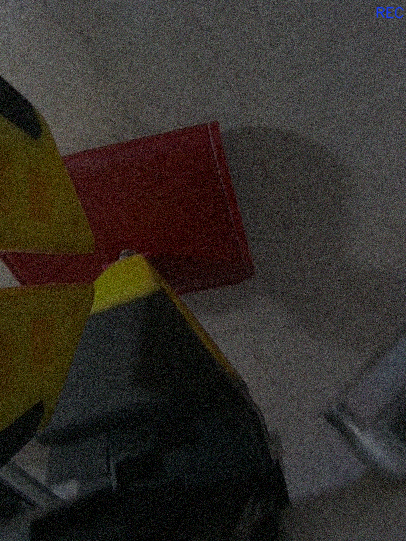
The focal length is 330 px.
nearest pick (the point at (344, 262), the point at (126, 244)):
the point at (126, 244)
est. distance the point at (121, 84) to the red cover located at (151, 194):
40 millimeters
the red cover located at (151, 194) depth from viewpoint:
130 millimeters
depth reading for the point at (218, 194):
129 millimeters
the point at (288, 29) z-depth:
109 millimeters
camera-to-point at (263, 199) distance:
146 millimeters
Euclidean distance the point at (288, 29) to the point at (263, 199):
62 millimeters
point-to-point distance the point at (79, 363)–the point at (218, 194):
77 millimeters
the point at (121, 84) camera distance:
119 millimeters
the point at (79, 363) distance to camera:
100 millimeters
